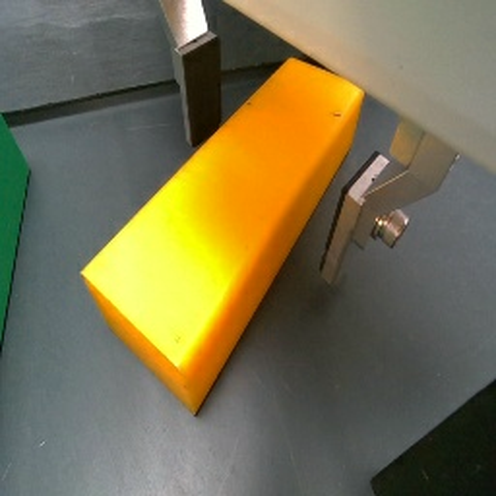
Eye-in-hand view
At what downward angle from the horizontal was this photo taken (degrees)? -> 50
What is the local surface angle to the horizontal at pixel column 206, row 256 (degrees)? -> 0
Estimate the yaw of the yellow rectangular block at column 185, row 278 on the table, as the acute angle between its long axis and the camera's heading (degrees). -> 34
